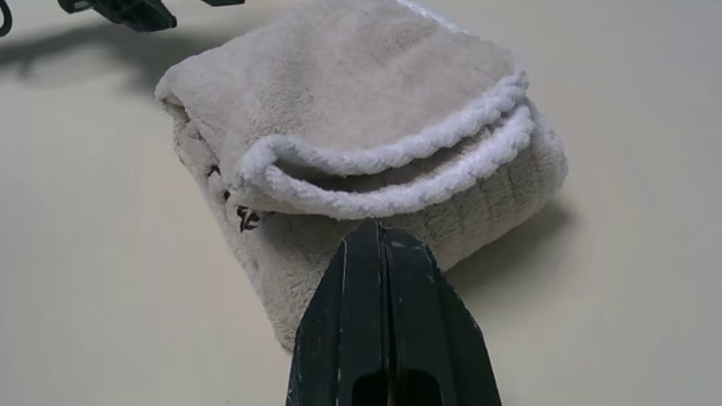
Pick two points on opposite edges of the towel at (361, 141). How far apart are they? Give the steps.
Real size ≈ 13.4 cm
Edges: (216, 215), (516, 64)
Apparent size = √((516 − 216)² + (215 − 64)²) = 336 px
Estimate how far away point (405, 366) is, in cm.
7.8
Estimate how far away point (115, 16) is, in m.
0.298
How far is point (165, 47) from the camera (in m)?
0.371
